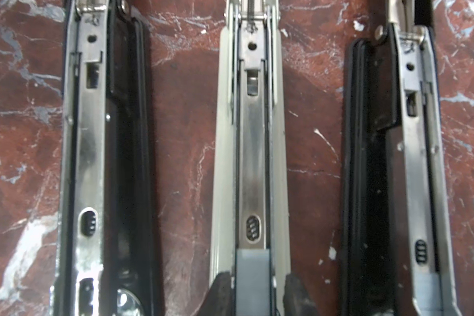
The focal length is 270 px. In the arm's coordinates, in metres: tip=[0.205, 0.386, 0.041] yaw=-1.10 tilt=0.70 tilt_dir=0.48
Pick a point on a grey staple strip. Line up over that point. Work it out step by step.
Grey staple strip: pixel (252, 292)
Going straight down, the gripper lands at: (251, 285)
Error right in the picture ≈ 0.001 m
Error up in the picture ≈ 0.000 m
Picture right, in the arm's axes = (cos(yaw), sin(yaw)) = (cos(-1.10), sin(-1.10)) = (0.454, -0.891)
Picture up, in the arm's axes = (-sin(yaw), cos(yaw)) = (0.891, 0.454)
Move = error right · picture right + error up · picture up = 0.001 · (0.454, -0.891) + 0.000 · (0.891, 0.454) = (0.000, -0.001) m
New position = tip + move = (0.205, 0.386) + (0.000, -0.001) = (0.205, 0.385) m
Length of the move = √(0.000² + (-0.001)²) = 0.001 m
Already lined up (within 0.02 m)? 0.001 < 0.02, so yes
